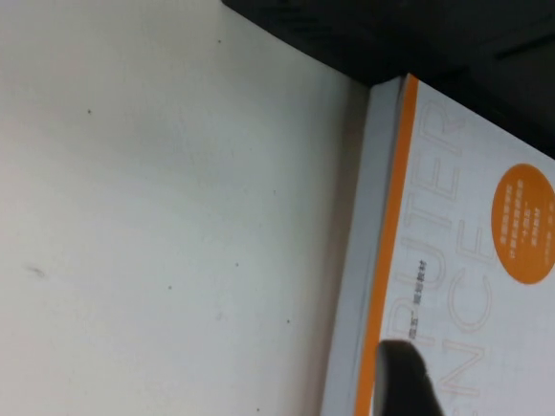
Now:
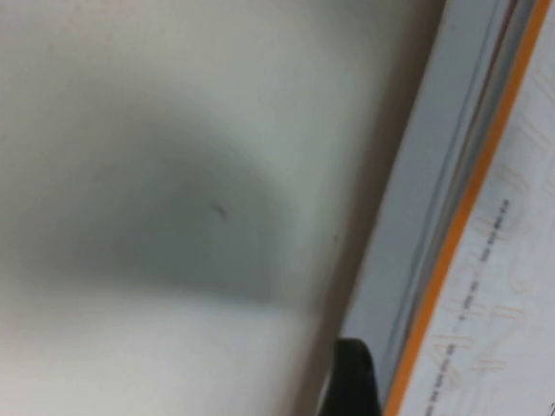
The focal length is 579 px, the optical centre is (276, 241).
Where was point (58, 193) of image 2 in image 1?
out of view
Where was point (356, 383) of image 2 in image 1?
on the gripper
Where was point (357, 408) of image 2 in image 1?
on the gripper
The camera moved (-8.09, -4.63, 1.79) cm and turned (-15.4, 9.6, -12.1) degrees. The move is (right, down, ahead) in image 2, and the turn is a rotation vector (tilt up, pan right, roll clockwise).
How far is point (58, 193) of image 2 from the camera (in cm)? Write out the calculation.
In image 1: out of view, so can't triangulate
Estimated depth ≈ 10.1 cm
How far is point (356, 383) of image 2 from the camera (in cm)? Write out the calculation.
In image 1: it moves with the camera, so can't triangulate
Estimated depth ≈ 9.3 cm
